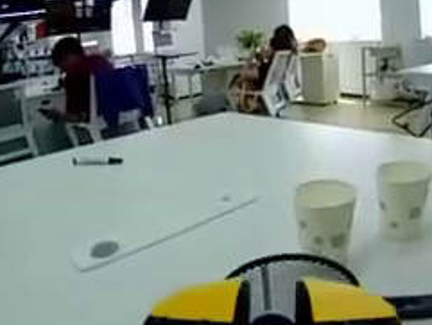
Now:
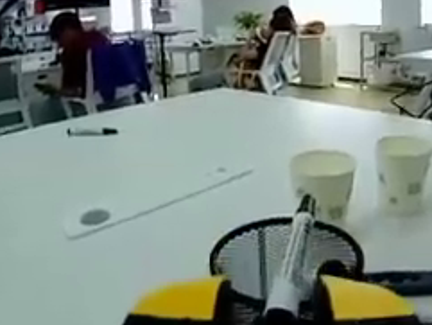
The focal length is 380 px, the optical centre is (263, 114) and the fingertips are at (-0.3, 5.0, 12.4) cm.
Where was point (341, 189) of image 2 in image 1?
[343, 218]
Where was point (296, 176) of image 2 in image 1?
[299, 208]
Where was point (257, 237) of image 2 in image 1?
[260, 274]
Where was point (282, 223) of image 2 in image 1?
[284, 259]
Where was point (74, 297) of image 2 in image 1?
out of view
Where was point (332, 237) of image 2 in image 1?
[332, 271]
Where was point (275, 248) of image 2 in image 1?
[276, 283]
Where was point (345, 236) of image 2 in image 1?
[344, 271]
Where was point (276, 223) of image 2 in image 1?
[279, 259]
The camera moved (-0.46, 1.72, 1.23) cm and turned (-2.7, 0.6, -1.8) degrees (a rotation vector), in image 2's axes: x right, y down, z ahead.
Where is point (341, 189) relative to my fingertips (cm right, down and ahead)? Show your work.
In image 1: (343, 218)
Lens distortion: too large to triangulate
Depth by eye ≈ 36.4 cm
Right of the camera ≈ 7.6 cm
Down from the camera ≈ 7.4 cm
Offset = (right, down, depth) − fingertips = (7.6, 7.4, 36.4) − (-0.3, 5.0, 12.4) = (7.9, 2.4, 24.0) cm
Would closing now pinch that exact spot? no
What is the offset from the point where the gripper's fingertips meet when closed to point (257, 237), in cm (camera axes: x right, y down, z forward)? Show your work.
In image 1: (260, 274)
Lens distortion: too large to triangulate
Depth by eye ≈ 24.5 cm
Right of the camera ≈ -0.4 cm
Down from the camera ≈ 8.2 cm
Offset = (right, down, depth) − fingertips = (-0.4, 8.2, 24.5) − (-0.3, 5.0, 12.4) = (-0.1, 3.2, 12.1) cm
Would closing now pinch that exact spot? no
